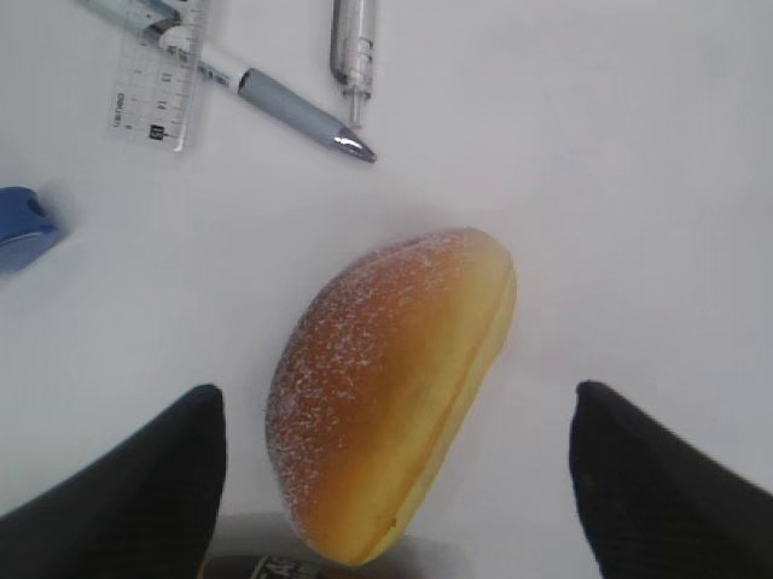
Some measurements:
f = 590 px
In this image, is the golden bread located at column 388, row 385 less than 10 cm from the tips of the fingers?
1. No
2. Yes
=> 2. Yes
